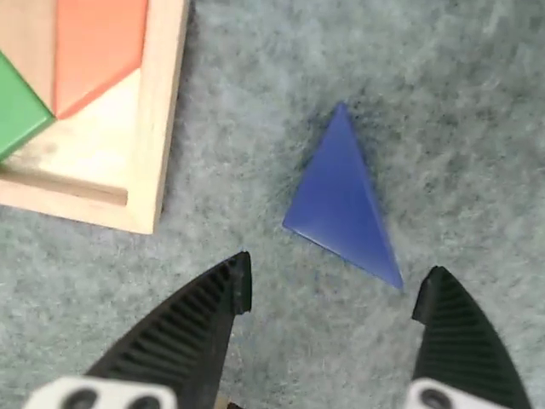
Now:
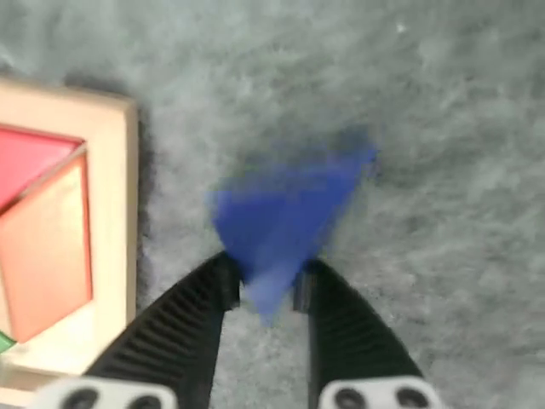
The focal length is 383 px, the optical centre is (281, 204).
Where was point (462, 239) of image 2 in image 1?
[494, 16]
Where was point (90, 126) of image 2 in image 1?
out of view
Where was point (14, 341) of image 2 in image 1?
[53, 115]
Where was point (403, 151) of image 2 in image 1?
out of view
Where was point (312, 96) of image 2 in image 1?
out of view
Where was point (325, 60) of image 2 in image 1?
out of view
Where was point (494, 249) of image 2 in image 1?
[521, 30]
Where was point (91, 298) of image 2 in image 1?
[141, 64]
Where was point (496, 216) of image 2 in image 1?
out of view
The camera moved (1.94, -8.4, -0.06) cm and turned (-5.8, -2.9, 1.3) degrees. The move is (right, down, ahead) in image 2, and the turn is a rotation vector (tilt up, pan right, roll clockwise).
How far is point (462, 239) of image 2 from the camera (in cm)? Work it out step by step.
In image 1: (494, 16)
Lens distortion: small
With the camera's turn undone = (494, 16) rotated by (5.8, 2.9, -1.3) degrees = (529, -47)
Parallax in y = -47 - 239 = -286 px
Pixels from centre = -47 - 204 = -251 px
Depth = (focal length * move down - pixels from centre * move ahead) / parallax = (383 * (-8.4) - (-251) * (-0.06)) / (-286) = (-3217.2 - 15.06) / (-286) = -3232.26 / (-286) = 11.3 cm
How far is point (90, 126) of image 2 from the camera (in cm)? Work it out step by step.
In image 1: out of view, so can't triangulate
Estimated depth ≈ 9.3 cm
